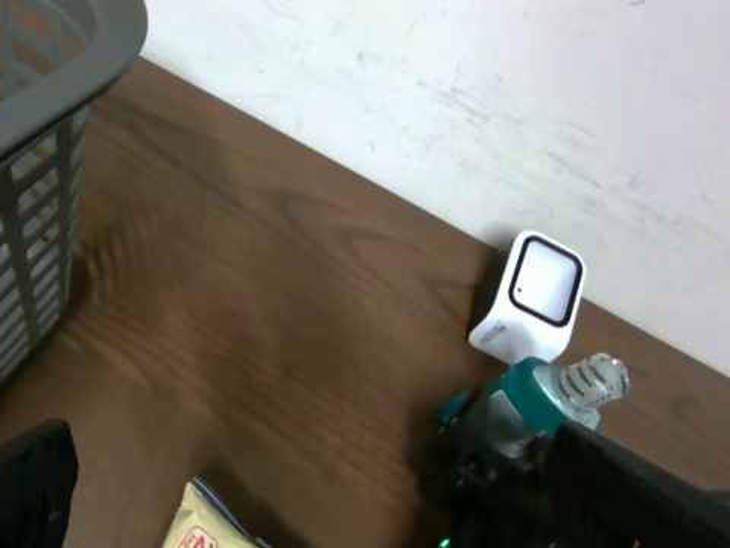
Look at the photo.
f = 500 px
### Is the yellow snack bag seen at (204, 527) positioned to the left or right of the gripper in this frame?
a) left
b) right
a

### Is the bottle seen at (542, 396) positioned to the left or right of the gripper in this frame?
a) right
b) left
a

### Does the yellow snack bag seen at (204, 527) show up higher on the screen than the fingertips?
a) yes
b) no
b

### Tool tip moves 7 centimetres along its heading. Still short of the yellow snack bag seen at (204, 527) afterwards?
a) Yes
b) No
a

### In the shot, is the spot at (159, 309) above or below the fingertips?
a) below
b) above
b

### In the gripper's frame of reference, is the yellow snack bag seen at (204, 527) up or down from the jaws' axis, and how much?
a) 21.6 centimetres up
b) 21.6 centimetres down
b

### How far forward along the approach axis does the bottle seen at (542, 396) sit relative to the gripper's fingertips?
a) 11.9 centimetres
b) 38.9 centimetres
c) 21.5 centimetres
c

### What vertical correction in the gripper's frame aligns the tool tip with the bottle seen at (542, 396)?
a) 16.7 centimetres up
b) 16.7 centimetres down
b

